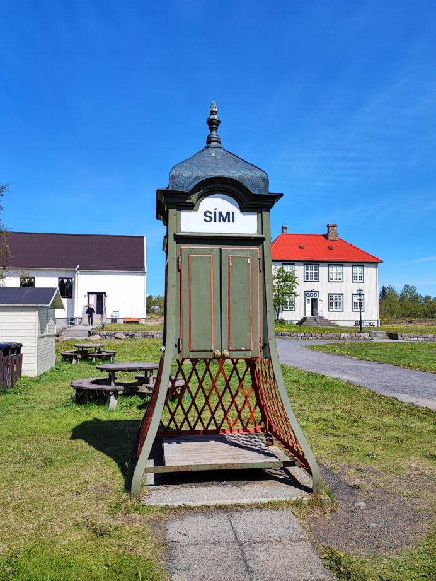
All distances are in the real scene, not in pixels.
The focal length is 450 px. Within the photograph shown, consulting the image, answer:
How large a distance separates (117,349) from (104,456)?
1529 centimetres

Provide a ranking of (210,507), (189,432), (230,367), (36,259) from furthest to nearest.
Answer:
(36,259) > (230,367) > (189,432) > (210,507)

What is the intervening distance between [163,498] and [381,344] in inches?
977

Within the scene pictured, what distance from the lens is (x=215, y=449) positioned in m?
5.23

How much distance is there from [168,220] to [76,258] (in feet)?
127

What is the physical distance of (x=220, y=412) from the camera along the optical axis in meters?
8.68

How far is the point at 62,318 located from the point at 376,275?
104ft

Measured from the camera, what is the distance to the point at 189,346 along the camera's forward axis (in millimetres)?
4670

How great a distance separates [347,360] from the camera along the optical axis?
18074mm

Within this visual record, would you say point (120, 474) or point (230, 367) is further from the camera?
point (230, 367)

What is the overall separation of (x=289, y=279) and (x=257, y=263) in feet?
130

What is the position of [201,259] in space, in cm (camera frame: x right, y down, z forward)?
(-18, -32, 477)

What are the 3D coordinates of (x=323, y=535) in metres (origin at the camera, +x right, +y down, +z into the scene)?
(0.86, 2.00, 3.64)

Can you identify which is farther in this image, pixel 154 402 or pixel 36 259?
pixel 36 259

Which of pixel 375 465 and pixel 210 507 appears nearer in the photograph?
pixel 210 507

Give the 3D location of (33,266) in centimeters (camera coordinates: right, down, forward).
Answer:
(-1639, -216, 3966)

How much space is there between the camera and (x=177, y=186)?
189 inches

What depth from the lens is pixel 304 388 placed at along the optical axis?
37.0ft

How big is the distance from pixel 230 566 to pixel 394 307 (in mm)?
58352

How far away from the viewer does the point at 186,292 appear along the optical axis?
4.72m

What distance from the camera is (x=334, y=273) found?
46.8 metres

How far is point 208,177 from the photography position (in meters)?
4.78

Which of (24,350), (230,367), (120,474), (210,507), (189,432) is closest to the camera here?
(210,507)
